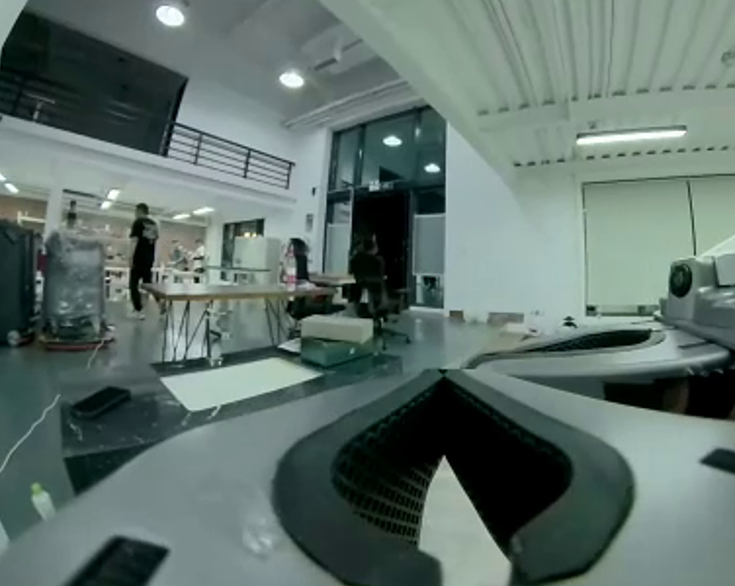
How far is the point at (272,49) from where the picture was taken, in metres? Approximately 4.62m.
Answer this for the image: the point at (462,200) closer to the camera than the point at (409,221)? Yes
What depth does the camera see the point at (329,151) at, in metres? It's about 6.61m away.
